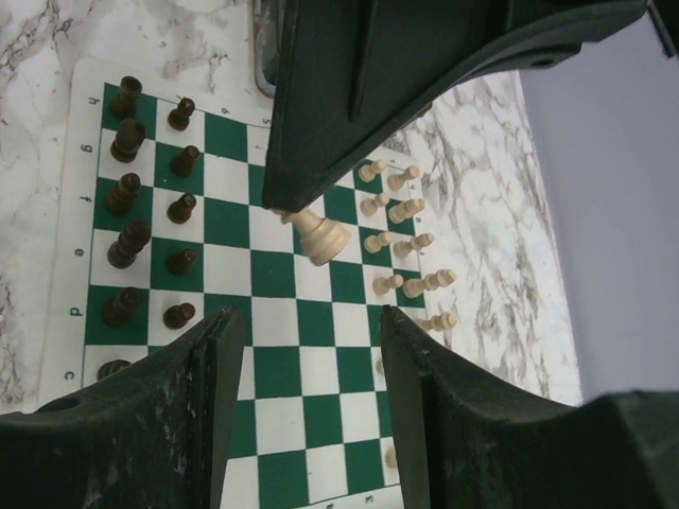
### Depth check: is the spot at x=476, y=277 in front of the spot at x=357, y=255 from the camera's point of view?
no

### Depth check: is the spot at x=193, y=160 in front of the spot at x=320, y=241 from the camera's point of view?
no

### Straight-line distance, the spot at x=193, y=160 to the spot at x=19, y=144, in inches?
It's about 4.2 inches.

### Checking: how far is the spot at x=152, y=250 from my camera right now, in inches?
Roughly 12.2 inches from the viewpoint.

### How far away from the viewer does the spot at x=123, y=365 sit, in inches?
Roughly 10.7 inches.

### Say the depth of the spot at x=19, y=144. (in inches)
Looks like 11.0 inches.

